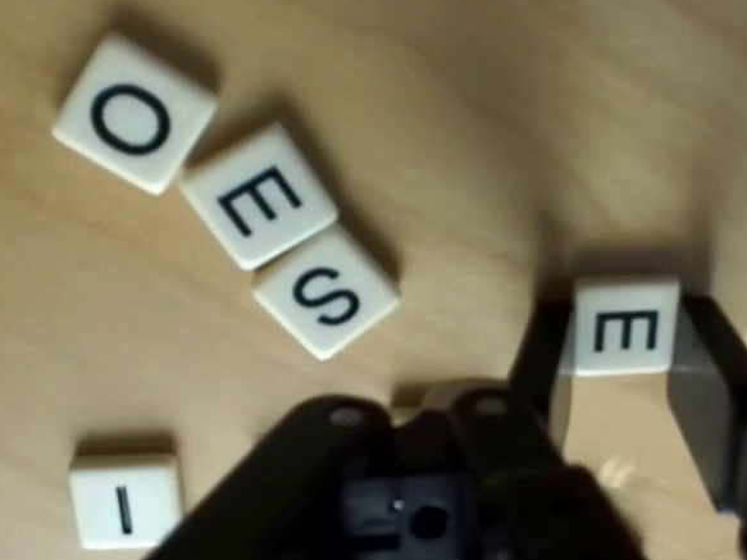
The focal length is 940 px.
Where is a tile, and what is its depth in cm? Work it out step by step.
Pixel: (135, 114)
Endpoints: (77, 81), (190, 150)
Size in the image = √((190 − 77)² + (150 − 81)²) = 132 px
Real size ≈ 1.9 cm
Depth = focal length × real size / size in the image = 940 × 1.9 / 132 = 13.5 cm
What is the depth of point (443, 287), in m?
0.16
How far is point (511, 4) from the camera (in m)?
0.14
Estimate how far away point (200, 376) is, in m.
0.16
